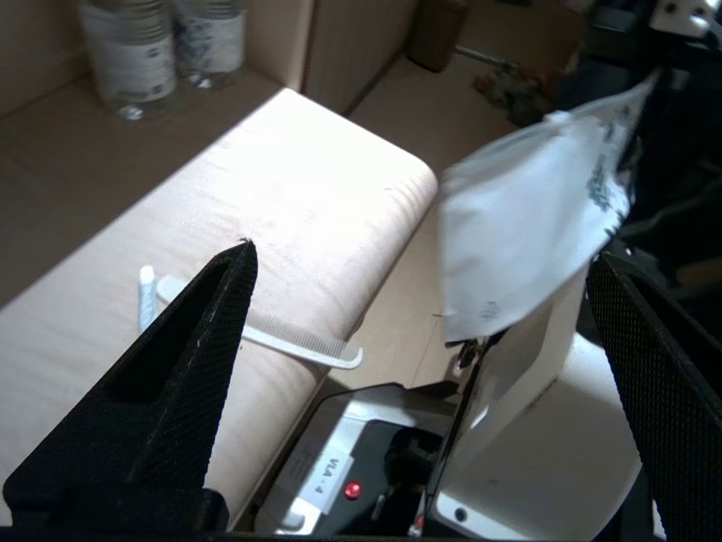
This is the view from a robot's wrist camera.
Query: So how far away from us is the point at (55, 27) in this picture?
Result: 43.5 cm.
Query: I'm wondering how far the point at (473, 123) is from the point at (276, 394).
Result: 175.3 cm.
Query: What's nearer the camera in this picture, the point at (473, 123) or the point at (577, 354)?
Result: The point at (577, 354).
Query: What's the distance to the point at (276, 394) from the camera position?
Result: 35.1 cm.
